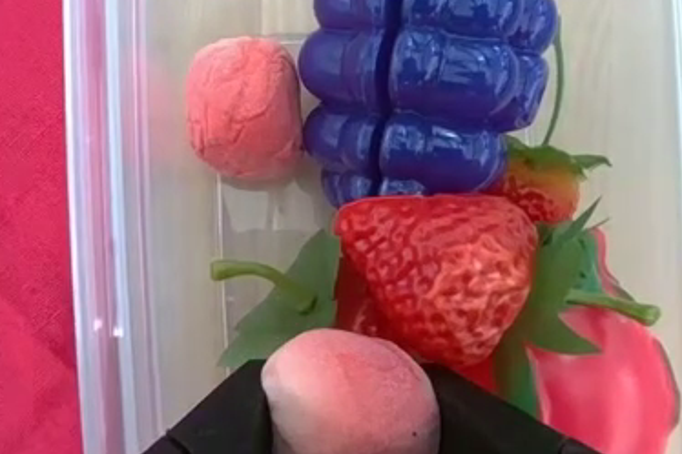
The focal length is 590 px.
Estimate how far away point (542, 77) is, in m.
0.106
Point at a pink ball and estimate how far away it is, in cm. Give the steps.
Location: (345, 385)
Opposite edges: (275, 438), (438, 418)
Size in the image = √((438 − 275)² + (438 − 418)²) = 164 px
Real size ≈ 2.4 cm
Depth = focal length × real size / size in the image = 590 × 2.4 / 164 = 8.6 cm
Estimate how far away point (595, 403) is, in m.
0.102
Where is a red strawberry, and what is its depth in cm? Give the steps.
Location: (438, 248)
Opposite edges: (365, 280), (531, 280)
Size in the image = 531 − 365 = 166 px
Real size ≈ 2.7 cm
Depth = focal length × real size / size in the image = 590 × 2.7 / 166 = 9.6 cm
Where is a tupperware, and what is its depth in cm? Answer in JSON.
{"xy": [679, 24], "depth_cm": 15.5}
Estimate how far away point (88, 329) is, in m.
0.138
